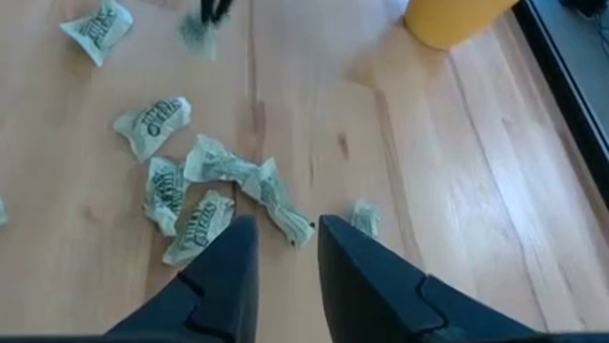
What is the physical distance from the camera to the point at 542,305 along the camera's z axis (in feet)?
1.171

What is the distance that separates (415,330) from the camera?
0.065 meters

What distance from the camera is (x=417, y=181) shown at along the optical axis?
0.367m

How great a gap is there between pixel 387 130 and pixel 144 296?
229 millimetres

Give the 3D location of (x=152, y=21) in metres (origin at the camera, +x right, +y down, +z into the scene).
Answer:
(-0.109, -0.107, 0.330)

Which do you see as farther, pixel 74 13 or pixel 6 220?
pixel 74 13

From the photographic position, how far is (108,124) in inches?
10.62

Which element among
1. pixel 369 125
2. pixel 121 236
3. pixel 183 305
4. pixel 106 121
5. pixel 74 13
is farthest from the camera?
pixel 369 125

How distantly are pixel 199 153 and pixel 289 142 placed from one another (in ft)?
0.252

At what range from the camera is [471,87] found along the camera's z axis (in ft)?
1.558

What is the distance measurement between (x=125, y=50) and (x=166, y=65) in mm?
28

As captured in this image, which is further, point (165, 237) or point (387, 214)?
point (387, 214)

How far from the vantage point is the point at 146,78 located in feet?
0.983

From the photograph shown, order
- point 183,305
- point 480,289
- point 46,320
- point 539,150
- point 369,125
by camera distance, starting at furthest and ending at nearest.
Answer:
point 539,150
point 369,125
point 480,289
point 46,320
point 183,305

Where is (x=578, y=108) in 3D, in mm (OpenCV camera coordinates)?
(279, -65, 518)

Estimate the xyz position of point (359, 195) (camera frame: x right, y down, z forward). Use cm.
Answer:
(3.6, 1.6, 33.2)

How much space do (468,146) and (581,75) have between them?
9.141 ft

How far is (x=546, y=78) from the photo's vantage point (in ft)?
1.823

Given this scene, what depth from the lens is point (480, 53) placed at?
0.520 metres

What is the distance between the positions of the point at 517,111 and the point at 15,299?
0.457 metres

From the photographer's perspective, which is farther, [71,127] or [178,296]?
[71,127]

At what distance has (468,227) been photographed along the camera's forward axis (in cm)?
36.5

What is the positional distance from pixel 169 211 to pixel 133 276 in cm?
3.8
